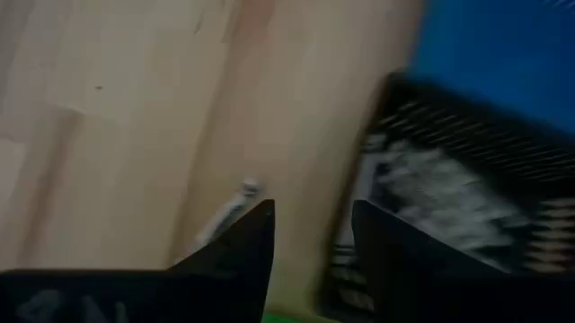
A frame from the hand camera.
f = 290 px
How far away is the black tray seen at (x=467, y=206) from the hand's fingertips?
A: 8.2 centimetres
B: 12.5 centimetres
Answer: B
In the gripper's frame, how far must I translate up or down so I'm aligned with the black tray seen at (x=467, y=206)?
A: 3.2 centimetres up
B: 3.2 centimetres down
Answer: B
